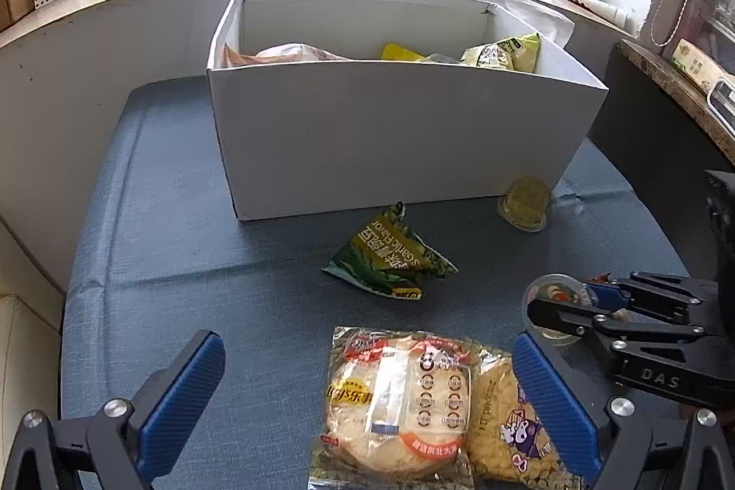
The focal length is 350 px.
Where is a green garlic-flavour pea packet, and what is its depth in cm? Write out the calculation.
Location: (384, 259)
Edges: (358, 231), (415, 299)
Size in pixels = sqrt((415 - 358)**2 + (299 - 231)**2) = 89 px
Real size ~ 5.6 cm
Distance from the camera = focal length * real size / size in pixels = 350 * 5.6 / 89 = 22.0 cm
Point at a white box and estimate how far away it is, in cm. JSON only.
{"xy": [321, 136], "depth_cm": 20.2}
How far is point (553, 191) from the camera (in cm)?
31.3
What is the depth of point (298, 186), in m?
0.232
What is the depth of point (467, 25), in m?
0.350
